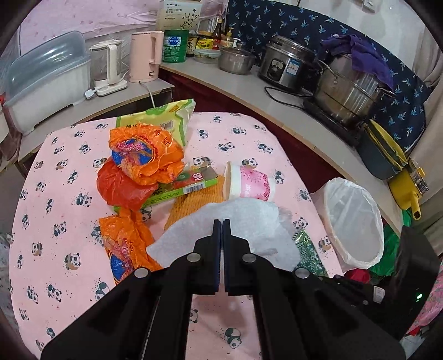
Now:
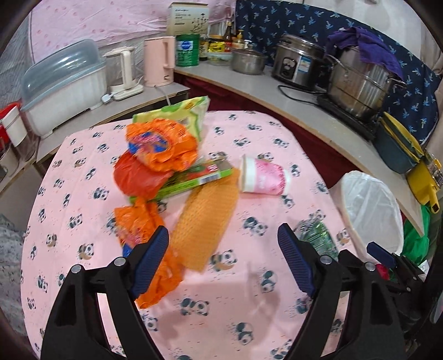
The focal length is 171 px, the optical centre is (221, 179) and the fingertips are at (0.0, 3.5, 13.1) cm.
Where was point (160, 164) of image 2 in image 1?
[146, 177]
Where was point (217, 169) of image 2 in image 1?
[202, 178]
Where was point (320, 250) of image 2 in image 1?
[303, 258]
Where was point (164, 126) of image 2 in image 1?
[148, 132]
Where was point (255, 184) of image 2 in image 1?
[240, 193]
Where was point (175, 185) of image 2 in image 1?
[160, 194]
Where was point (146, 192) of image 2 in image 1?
[131, 204]
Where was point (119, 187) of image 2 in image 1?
[102, 195]
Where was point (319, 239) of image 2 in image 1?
[302, 247]
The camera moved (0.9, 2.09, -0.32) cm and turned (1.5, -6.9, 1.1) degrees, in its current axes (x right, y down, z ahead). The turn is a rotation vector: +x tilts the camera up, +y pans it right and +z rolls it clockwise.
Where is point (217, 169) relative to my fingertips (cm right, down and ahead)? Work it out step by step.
Match in image 1: (202, 178)
Lens distortion: small
Without the rotation = (202, 178) rotated by (-1.5, 6.9, -1.1) degrees = (223, 183)
Parallax in y = 183 - 169 = 14 px
Pixels from centre = 183 - 179 = 4 px
Depth = (focal length * move down - pixels from centre * move ahead) / parallax = (171 * 2.09 - 4 * (-0.32)) / 14 = (357.39 - (-1.28)) / 14 = 358.67 / 14 = 25.6 cm
Right of the camera = (x - centre x) * depth / focal length = (217 - 221) * 25.6 / 171 = -0.6 cm
Down from the camera = (y - centre y) * depth / focal length = (169 - 179) * 25.6 / 171 = -1.5 cm
Offset = (right, down, depth) - fingertips = (-0.6, -1.5, 25.6) - (0.0, 3.5, 13.1) = (-0.6, -5.0, 12.5) cm
Is that point where the fingertips would close? no
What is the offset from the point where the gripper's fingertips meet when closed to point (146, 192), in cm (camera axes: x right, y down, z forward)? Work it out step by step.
Match in image 1: (131, 204)
Lens distortion: too large to triangulate
Depth ≈ 19.0 cm
Right of the camera ≈ -9.1 cm
Down from the camera ≈ 1.5 cm
Offset = (right, down, depth) - fingertips = (-9.1, 1.5, 19.0) - (0.0, 3.5, 13.1) = (-9.1, -2.0, 5.9) cm
Is that point where the fingertips would close? no
